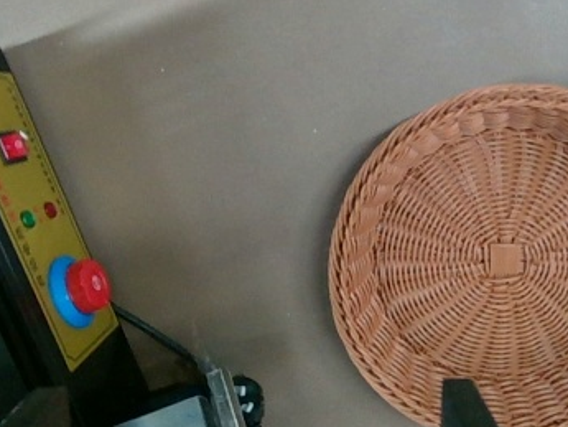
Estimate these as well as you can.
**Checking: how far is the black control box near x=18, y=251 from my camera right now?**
464 mm

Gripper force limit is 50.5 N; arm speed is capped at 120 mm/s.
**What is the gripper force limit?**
50.5 N

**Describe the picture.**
A round brown woven basket sits on a plain grey-brown surface, with a black device with a yellow control panel at the left and parts of a gripper at the bottom edge.

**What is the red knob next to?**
The red knob is next to a blue ring on a yellow panel.

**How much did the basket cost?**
I can't tell the basket's price from a photo.

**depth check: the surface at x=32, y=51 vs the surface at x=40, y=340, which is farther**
The surface at x=32, y=51

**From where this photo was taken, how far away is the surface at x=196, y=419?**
524 mm

